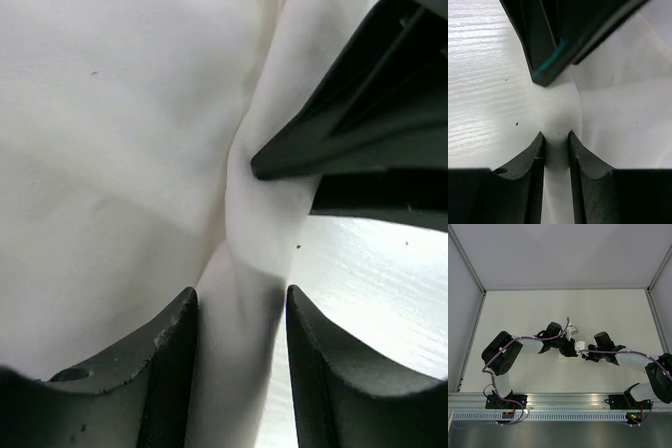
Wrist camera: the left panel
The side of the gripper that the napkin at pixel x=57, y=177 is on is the left.
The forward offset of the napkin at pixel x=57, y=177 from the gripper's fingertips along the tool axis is 2.9 cm.
